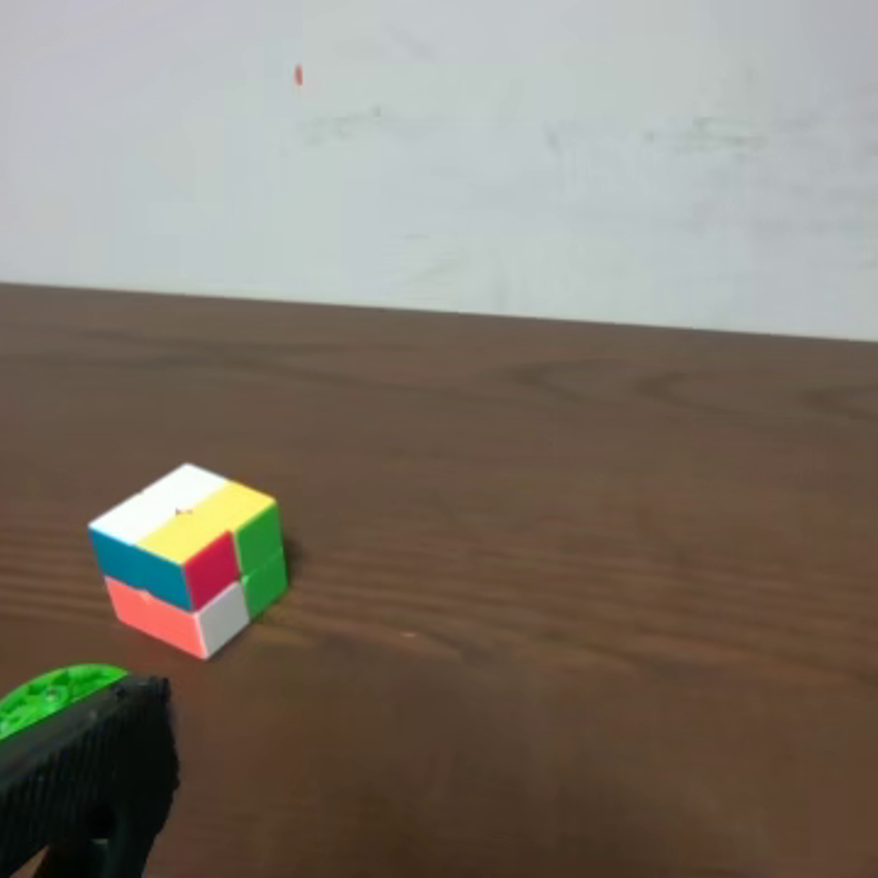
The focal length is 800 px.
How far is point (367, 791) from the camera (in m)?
0.268
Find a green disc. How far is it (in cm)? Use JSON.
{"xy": [52, 686], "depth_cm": 26.4}
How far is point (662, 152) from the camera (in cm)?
54.0
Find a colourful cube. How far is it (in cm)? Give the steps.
Location: (186, 540)
Edge pixels: (115, 611), (276, 510)
Span in the image = √((276 − 115)² + (611 − 510)²) = 190 px
True span ≈ 7.6 cm
Distance from the camera = focal length × true span ÷ span in the image = 800 × 7.6 ÷ 190 = 32.0 cm
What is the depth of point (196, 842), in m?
0.249
